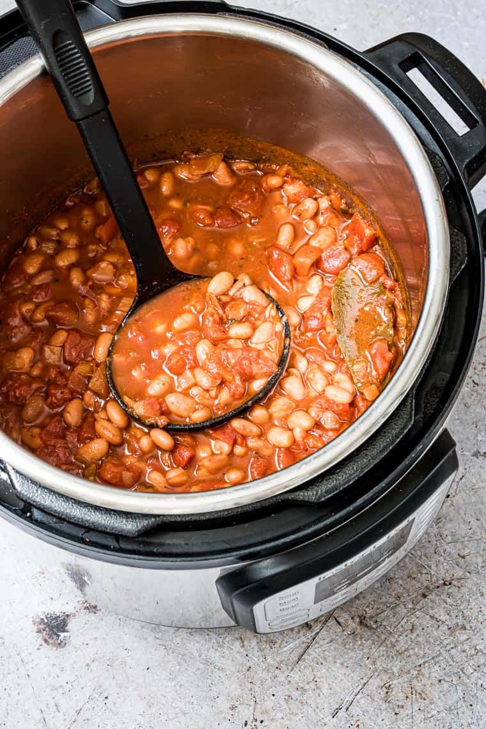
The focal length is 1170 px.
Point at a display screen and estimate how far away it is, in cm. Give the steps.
Pixel: (361, 564)
Endpoints: (314, 598), (413, 522)
Apparent size = √((413 − 314)² + (598 − 522)²) = 125 px
Physical size ≈ 6.5 cm
Distance = focal length × physical size / apparent size = 1170 × 6.5 / 125 = 60.8 cm
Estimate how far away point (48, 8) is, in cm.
56.8
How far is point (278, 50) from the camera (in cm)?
64.6
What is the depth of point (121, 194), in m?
0.643
